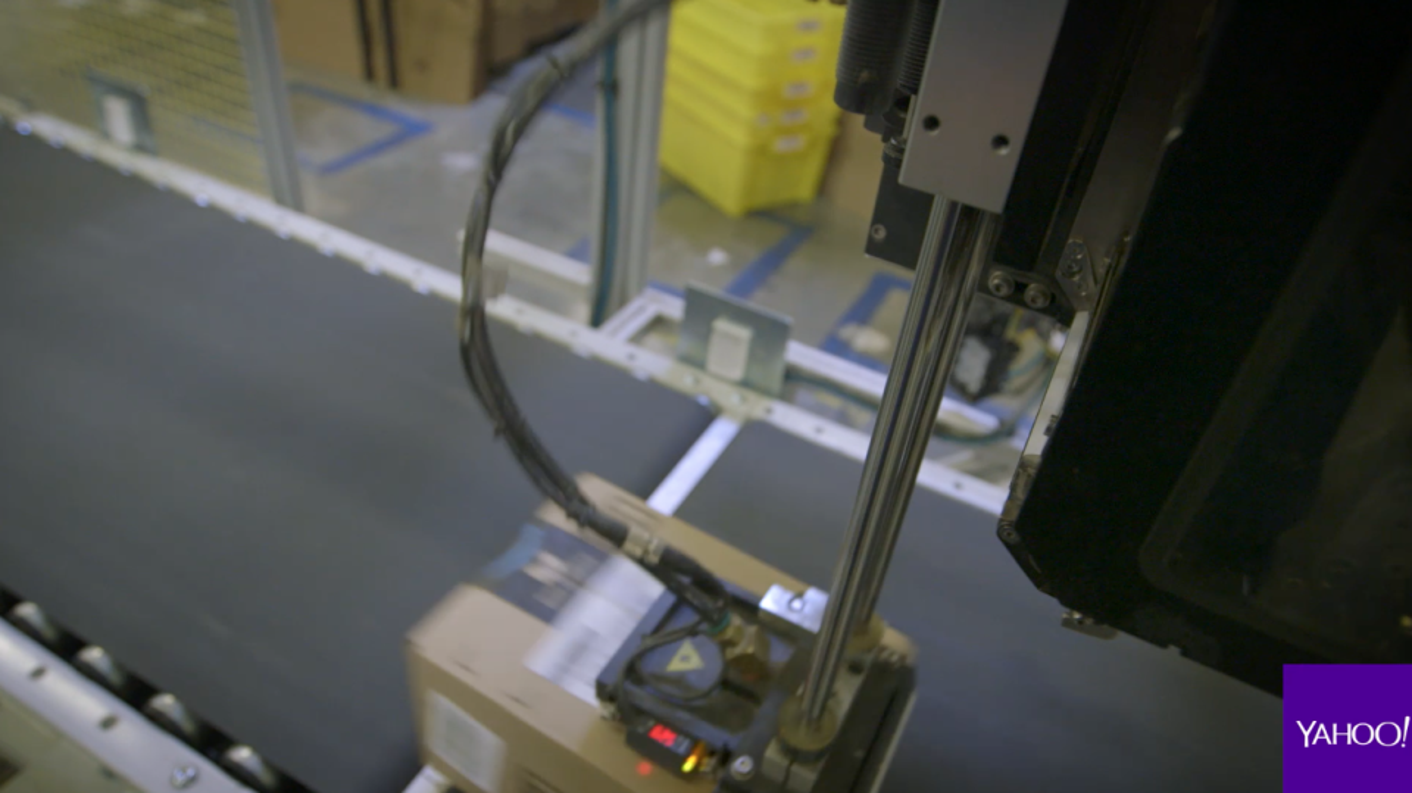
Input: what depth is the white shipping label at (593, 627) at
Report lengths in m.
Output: 0.942
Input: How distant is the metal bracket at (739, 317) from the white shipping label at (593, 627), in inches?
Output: 19.1
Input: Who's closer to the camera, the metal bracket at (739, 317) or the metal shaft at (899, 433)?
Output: metal shaft
